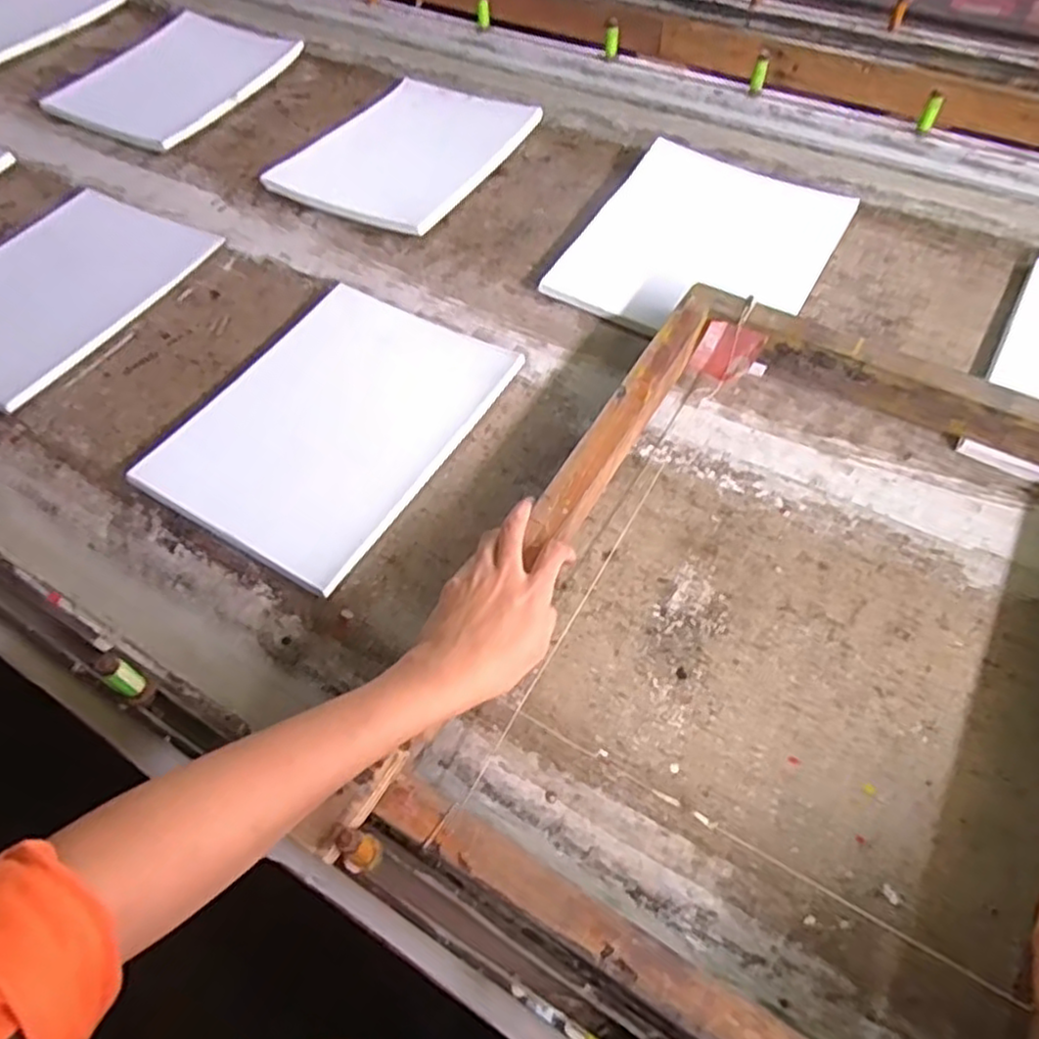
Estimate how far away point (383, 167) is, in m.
0.827
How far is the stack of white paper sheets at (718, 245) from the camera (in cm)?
71.9
